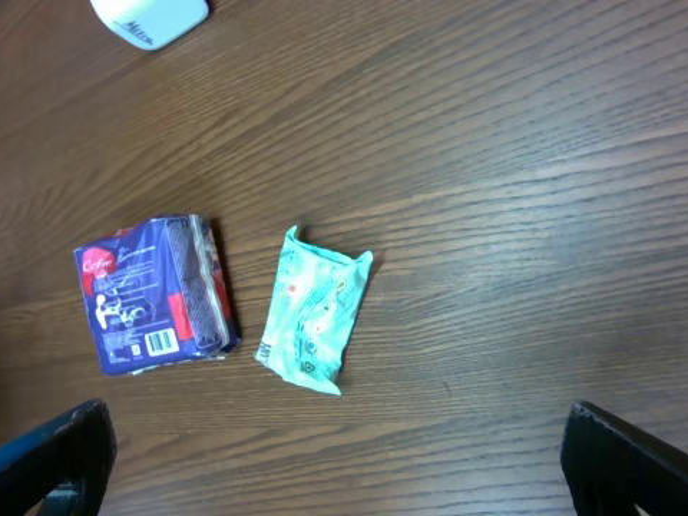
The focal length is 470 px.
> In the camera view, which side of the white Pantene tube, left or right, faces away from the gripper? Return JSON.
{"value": "left"}
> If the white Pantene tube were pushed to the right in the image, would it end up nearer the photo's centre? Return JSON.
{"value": "yes"}
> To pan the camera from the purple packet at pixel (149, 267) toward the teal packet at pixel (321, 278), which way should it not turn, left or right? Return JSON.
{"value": "left"}
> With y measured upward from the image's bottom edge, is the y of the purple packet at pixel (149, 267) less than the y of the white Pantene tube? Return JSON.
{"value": "yes"}
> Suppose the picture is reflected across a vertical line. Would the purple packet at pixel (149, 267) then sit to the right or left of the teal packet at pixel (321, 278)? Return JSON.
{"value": "right"}
